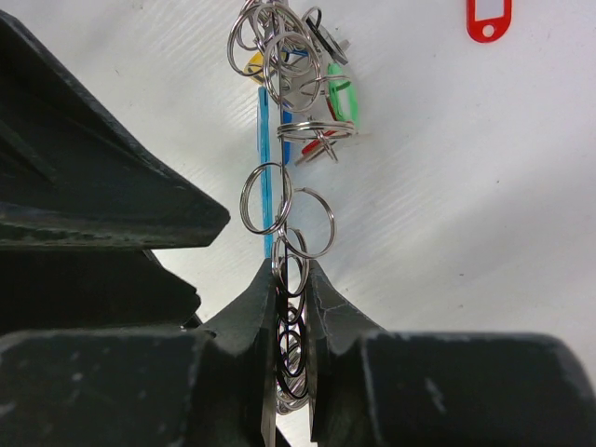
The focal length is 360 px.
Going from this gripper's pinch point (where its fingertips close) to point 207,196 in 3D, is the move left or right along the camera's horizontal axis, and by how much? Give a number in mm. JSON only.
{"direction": "left", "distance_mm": 23}

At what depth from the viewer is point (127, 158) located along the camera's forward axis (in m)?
0.096

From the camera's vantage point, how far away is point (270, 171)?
0.756 feet

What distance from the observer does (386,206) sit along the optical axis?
0.225m

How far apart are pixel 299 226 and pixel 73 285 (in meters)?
0.147

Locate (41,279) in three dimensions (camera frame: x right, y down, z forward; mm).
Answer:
(-77, 16, 107)

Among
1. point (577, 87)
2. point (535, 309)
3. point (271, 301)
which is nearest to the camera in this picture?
point (271, 301)

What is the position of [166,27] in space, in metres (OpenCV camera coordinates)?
(-0.084, -0.127, 0.231)

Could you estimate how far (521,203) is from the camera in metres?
0.209

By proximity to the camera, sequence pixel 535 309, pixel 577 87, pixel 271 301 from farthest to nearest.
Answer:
pixel 535 309, pixel 577 87, pixel 271 301

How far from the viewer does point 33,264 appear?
10.9 cm

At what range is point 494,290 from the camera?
0.725ft

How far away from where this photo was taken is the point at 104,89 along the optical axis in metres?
0.248

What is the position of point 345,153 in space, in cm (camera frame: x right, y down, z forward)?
(3.0, -4.4, 22.4)

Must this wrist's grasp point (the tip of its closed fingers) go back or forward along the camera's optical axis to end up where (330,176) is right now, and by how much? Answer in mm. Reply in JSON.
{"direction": "forward", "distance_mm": 79}

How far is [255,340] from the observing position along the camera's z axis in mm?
70

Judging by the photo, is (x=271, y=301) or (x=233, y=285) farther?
(x=233, y=285)

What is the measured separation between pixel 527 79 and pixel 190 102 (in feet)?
0.657

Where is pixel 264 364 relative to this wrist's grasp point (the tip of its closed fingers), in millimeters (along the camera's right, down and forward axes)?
(-5, 11, -77)

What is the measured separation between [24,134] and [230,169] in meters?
0.156

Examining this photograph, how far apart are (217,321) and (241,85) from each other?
0.183 meters

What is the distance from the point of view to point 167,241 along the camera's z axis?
8.9 cm

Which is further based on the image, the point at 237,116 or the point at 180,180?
the point at 237,116

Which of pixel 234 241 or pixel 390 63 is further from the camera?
pixel 234 241

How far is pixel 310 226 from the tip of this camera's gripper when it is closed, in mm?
89

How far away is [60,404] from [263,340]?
4.6cm

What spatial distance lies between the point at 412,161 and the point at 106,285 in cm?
17.4
